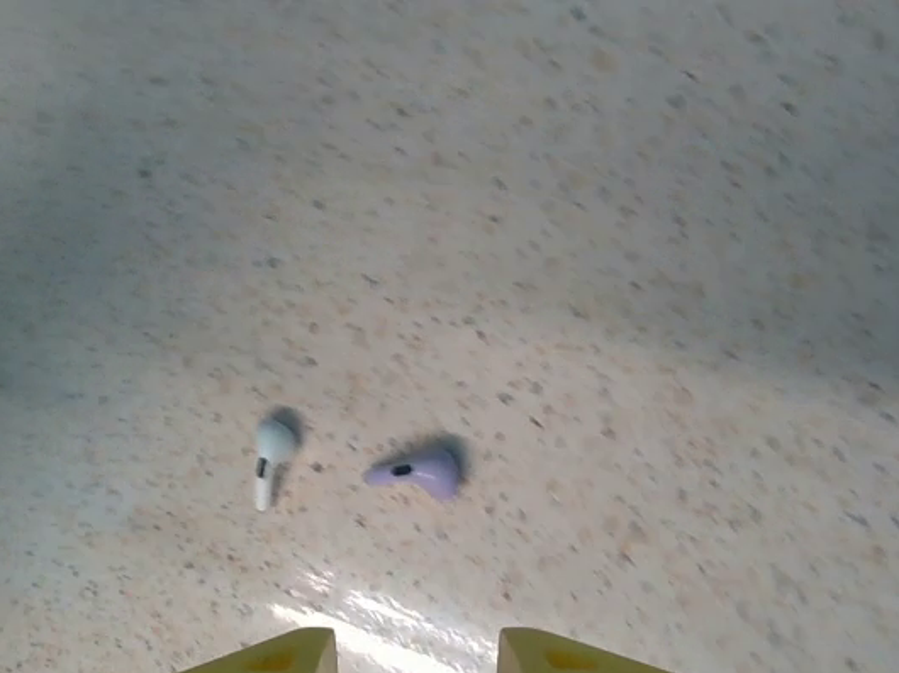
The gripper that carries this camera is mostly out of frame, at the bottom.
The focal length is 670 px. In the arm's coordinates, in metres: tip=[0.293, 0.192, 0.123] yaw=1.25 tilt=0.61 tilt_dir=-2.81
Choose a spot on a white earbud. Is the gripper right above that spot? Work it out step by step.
White earbud: pixel (277, 444)
Going straight down, the gripper lands at: (565, 533)
Gap right in the image ≈ -0.096 m
Gap up in the image ≈ 0.026 m
Image right, in the arm's axes = (cos(yaw), sin(yaw)) = (cos(1.25), sin(1.25)) = (0.315, 0.949)
Image up, in the arm's axes = (-sin(yaw), cos(yaw)) = (-0.949, 0.315)
Move = gap right · image right + gap up · image up = -0.096 · (0.315, 0.949) + 0.026 · (-0.949, 0.315) = (-0.055, -0.083) m
Goal = tip + move = (0.293, 0.192) + (-0.055, -0.083) = (0.238, 0.109) m
Distance to move = √((-0.055)² + (-0.083)²) = 0.100 m
Lined up (within 0.02 m)? 0.100 ≥ 0.02, so no
